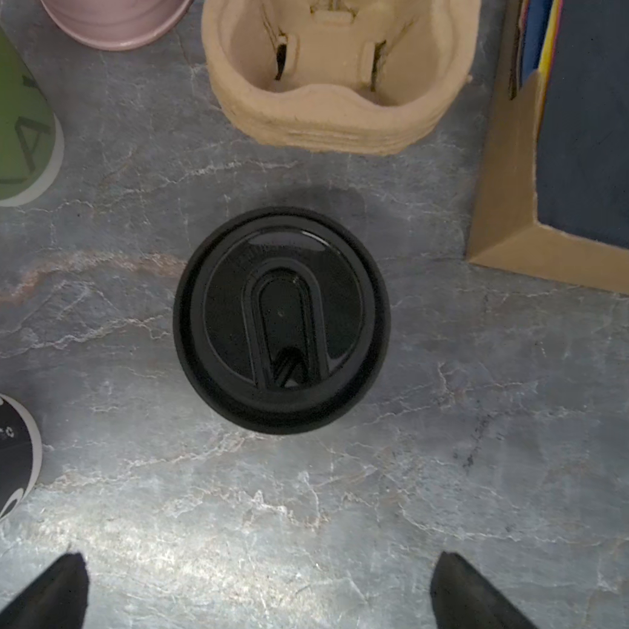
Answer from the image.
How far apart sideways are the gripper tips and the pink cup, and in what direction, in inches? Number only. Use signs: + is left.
3.1
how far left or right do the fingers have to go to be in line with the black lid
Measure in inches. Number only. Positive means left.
-0.4
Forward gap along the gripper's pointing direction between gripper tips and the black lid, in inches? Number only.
3.4
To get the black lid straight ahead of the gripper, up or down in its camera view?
up
